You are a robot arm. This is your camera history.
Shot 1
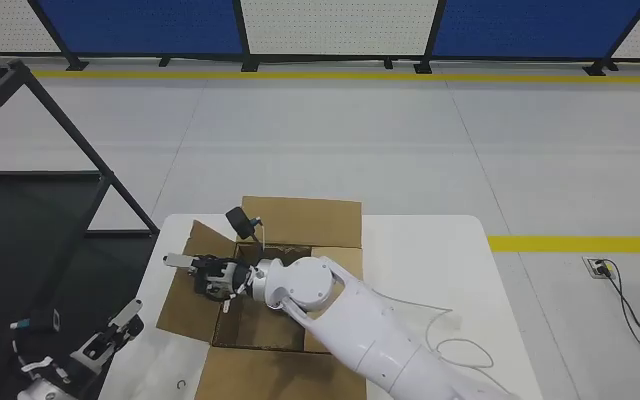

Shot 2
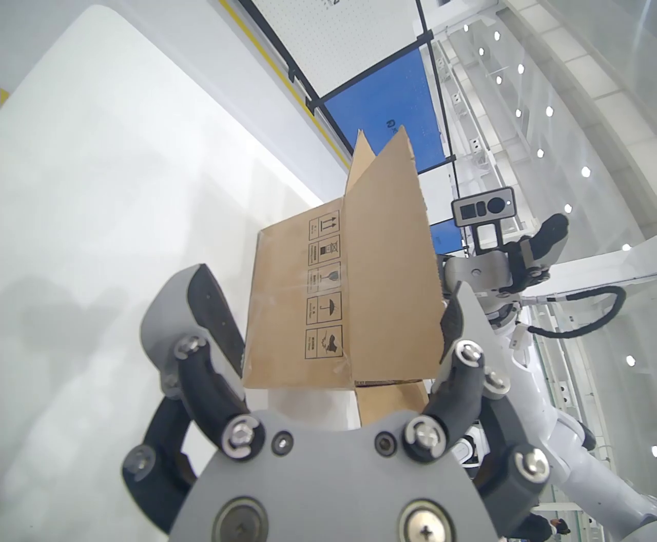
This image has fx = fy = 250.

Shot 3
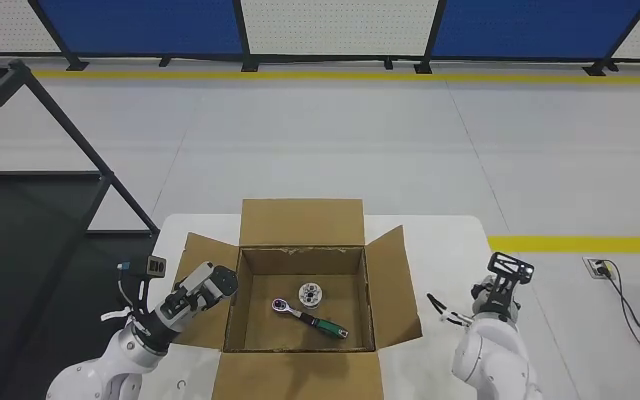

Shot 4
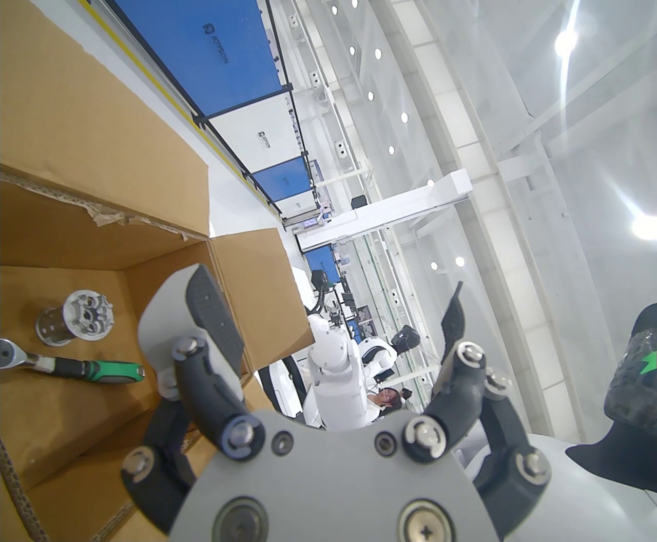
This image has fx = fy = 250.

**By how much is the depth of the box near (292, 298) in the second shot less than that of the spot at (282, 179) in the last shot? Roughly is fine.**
3.9 m

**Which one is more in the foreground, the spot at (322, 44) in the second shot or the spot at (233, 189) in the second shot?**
The spot at (233, 189) in the second shot

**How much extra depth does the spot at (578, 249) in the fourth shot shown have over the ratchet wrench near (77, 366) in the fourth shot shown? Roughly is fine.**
3.7 m

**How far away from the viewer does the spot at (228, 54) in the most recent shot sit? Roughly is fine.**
2.0 m

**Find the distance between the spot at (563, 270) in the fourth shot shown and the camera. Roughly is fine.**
4.4 m

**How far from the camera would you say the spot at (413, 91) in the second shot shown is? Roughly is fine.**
2.2 m

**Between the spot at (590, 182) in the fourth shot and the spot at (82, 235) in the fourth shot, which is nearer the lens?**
The spot at (82, 235) in the fourth shot

